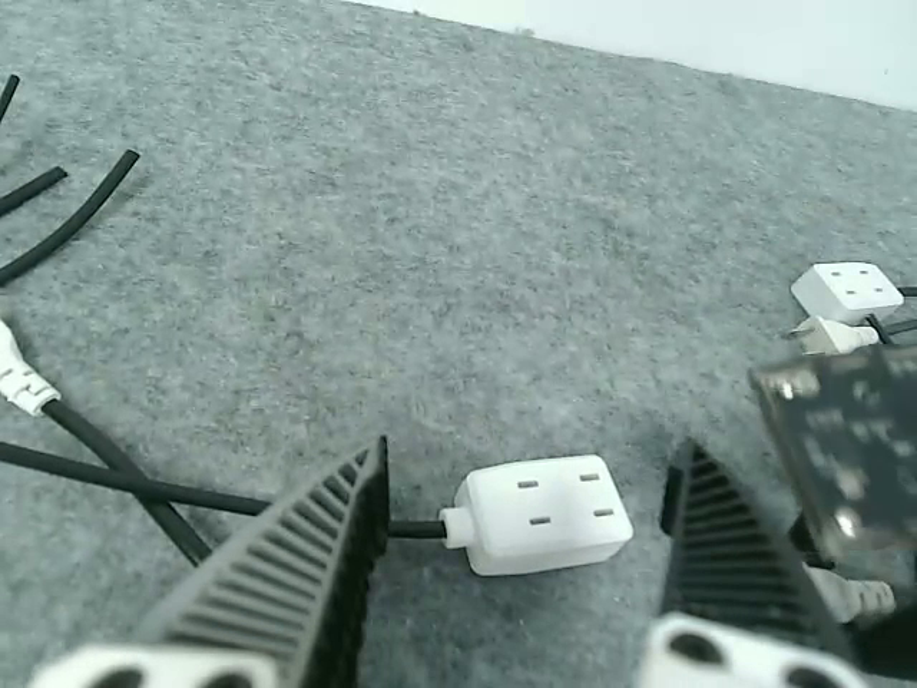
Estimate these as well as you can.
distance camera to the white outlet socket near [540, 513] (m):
0.191
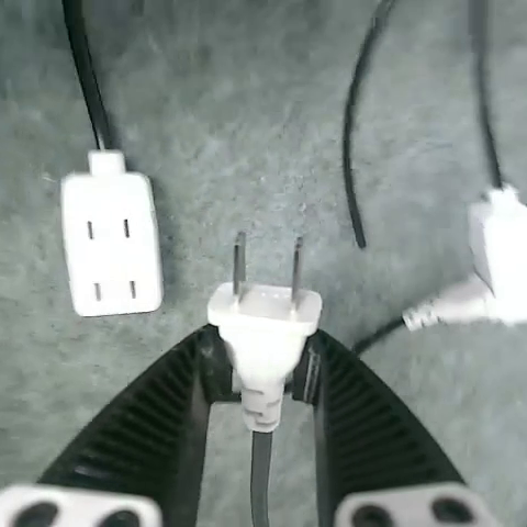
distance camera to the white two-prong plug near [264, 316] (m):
0.126
